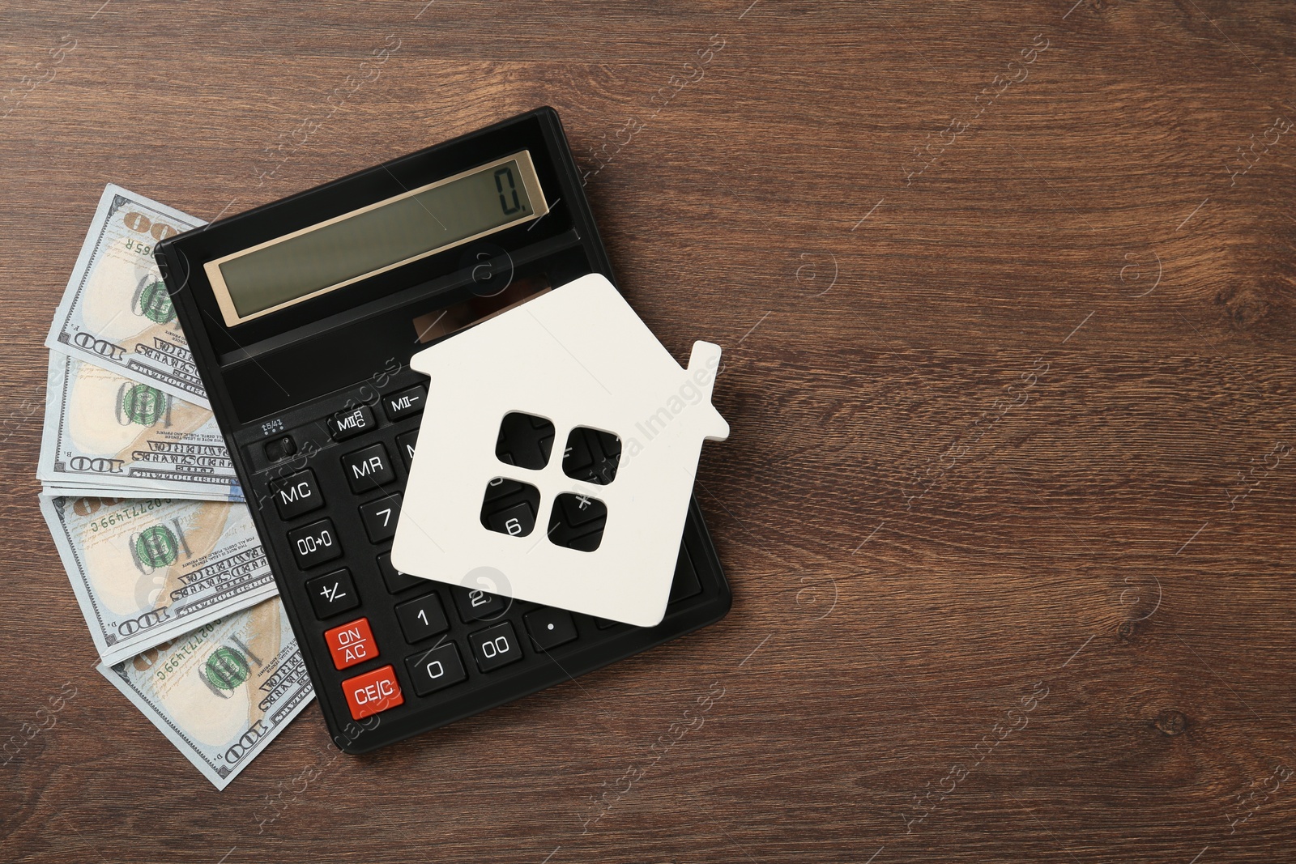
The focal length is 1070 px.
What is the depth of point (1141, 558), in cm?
41.6
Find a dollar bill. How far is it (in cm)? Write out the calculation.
Position in the image: (155, 565)
Edges: (61, 557), (269, 572)
Span in pixels = √((269 − 61)² + (572 − 557)²) = 209 px
Actual span ≈ 8.1 cm
Distance from the camera = focal length × actual span ÷ span in pixels = 1070 × 8.1 ÷ 209 = 41.5 cm
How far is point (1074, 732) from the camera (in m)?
0.412
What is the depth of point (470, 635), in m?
0.388
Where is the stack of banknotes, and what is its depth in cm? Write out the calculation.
Position in the image: (157, 505)
Edges: (105, 189), (230, 780)
Span in pixels = √((230 − 105)² + (780 − 189)²) = 604 px
Actual span ≈ 23.5 cm
Distance from the camera = focal length × actual span ÷ span in pixels = 1070 × 23.5 ÷ 604 = 41.6 cm
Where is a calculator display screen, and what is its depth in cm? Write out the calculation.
Position in the image: (377, 239)
Edges: (217, 295), (538, 181)
Span in pixels = √((538 − 217)² + (295 − 181)²) = 341 px
Actual span ≈ 12.5 cm
Distance from the camera = focal length × actual span ÷ span in pixels = 1070 × 12.5 ÷ 341 = 39.2 cm
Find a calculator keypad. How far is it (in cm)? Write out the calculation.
Position in the image: (418, 610)
Edges: (266, 513), (693, 595)
Span in pixels = √((693 − 266)² + (595 − 513)²) = 435 px
Actual span ≈ 15.7 cm
Distance from the camera = focal length × actual span ÷ span in pixels = 1070 × 15.7 ÷ 435 = 38.6 cm
